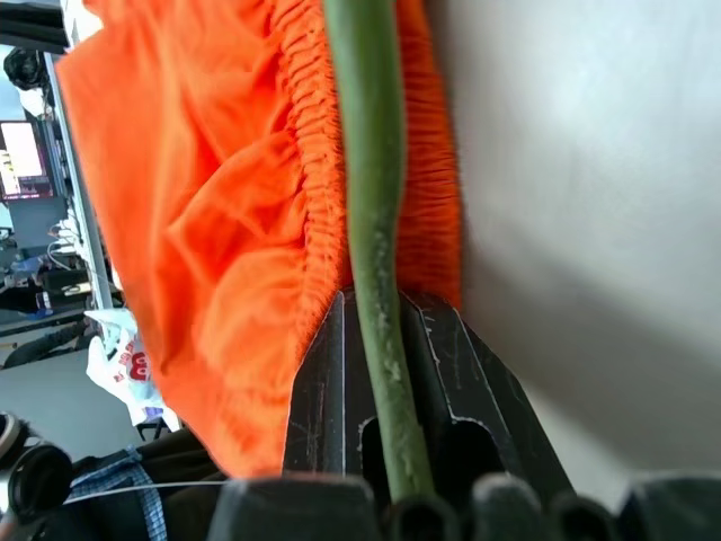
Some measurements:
the point at (676, 135) distance from viewpoint: 67 millimeters
the point at (477, 276)–the point at (612, 17) distance: 54 millimeters
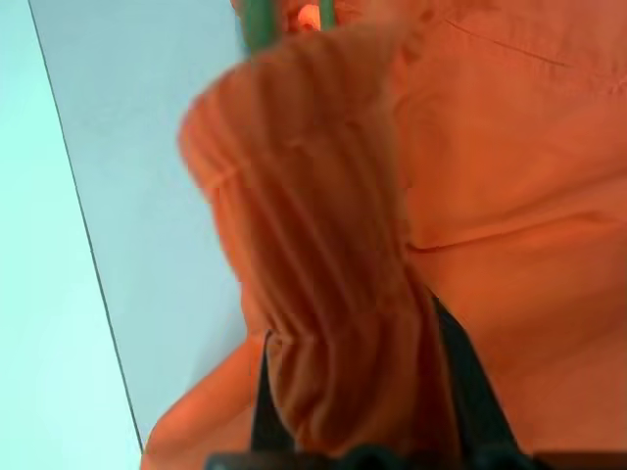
the point at (491, 230) distance from viewpoint: 158 millimeters
the point at (614, 186)–the point at (34, 383) distance: 378 millimeters
